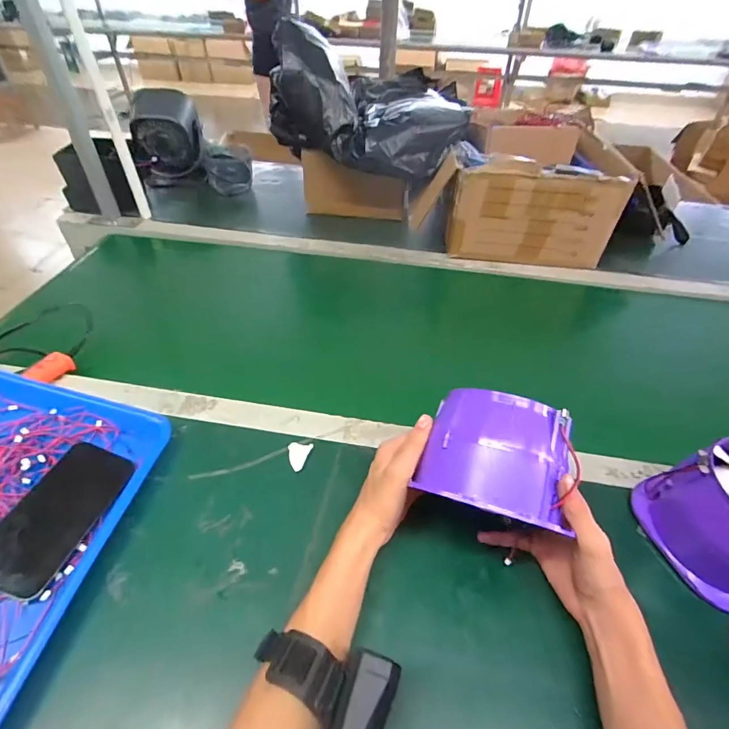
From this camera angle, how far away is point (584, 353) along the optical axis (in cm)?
99.2

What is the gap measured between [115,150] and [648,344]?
1194 millimetres

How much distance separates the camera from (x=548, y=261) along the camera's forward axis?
81.3 cm

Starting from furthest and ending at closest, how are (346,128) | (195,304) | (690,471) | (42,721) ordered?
(195,304) → (346,128) → (690,471) → (42,721)

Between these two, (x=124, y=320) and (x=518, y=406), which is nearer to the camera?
(x=518, y=406)

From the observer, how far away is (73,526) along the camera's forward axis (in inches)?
15.77

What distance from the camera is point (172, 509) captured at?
440 millimetres

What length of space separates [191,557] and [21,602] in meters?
0.137

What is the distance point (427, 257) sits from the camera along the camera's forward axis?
821 mm

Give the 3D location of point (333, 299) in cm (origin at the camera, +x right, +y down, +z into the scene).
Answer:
(-7.9, -16.7, 104.5)

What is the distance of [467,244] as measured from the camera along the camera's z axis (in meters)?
0.777

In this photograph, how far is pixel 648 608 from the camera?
412 millimetres

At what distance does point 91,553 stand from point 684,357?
115.8 centimetres

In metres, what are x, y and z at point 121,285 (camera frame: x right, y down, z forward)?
(-0.504, -0.163, 0.853)

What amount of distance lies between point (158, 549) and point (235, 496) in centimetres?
8.6

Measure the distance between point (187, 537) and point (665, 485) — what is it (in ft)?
1.610

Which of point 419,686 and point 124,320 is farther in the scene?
point 124,320

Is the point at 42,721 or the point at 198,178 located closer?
the point at 42,721

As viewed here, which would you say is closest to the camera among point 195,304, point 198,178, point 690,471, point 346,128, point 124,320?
point 690,471

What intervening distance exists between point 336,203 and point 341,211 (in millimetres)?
20

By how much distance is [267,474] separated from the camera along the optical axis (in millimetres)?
466

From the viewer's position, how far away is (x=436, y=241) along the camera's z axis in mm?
894

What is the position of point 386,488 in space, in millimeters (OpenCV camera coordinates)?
(20, 114, 378)
